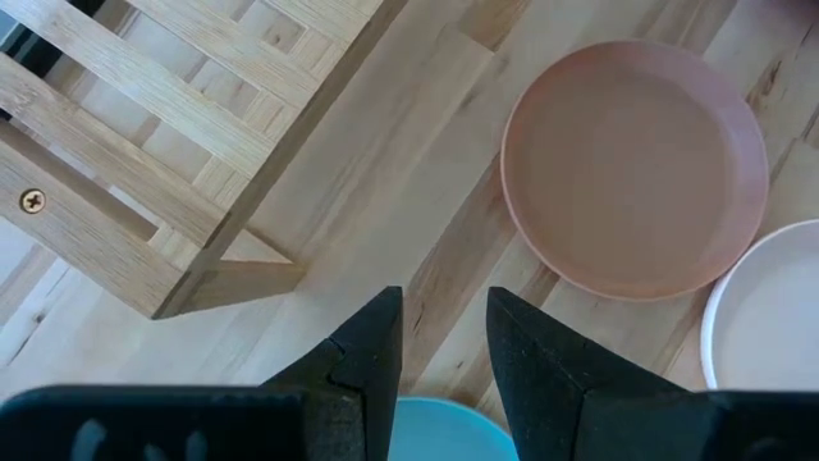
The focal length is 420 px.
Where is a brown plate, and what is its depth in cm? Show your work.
Position in the image: (635, 161)
Opposite edges: (502, 170), (767, 170)
Apparent size = 767 - 502 = 265 px
Actual size ≈ 19.0 cm
Distance from the camera = focal length · actual size / apparent size = 420 · 19.0 / 265 = 30.1 cm
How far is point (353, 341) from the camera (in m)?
0.07
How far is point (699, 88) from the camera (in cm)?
30.9
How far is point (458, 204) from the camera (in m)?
0.31
